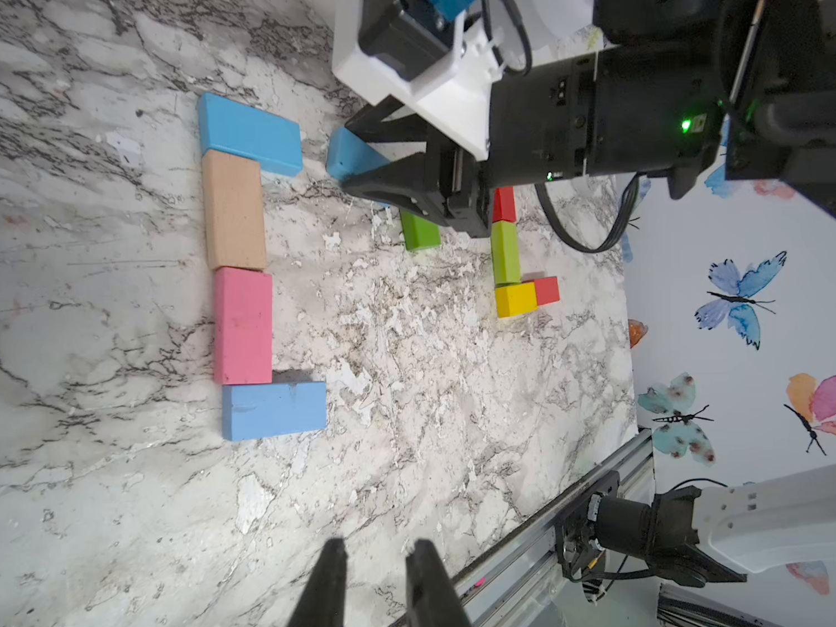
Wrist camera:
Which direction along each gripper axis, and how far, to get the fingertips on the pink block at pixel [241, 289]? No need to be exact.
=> 7 centimeters to the left, 2 centimeters up and 14 centimeters forward
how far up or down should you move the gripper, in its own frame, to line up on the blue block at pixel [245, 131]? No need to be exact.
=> 9 centimeters up
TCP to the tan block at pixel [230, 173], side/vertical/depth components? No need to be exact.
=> 8 centimeters to the left, 7 centimeters up and 17 centimeters forward
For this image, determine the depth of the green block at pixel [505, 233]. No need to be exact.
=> 39 centimeters
